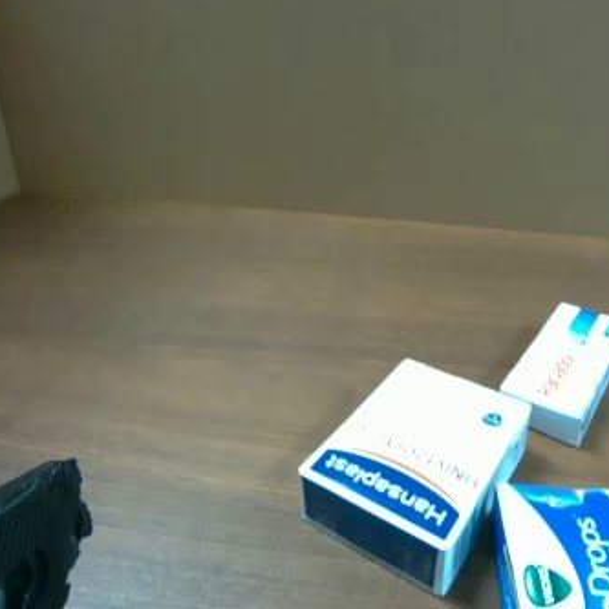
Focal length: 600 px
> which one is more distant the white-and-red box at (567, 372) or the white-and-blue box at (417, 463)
the white-and-red box
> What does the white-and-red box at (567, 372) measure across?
about 5.4 cm
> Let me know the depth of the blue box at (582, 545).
about 25.4 cm
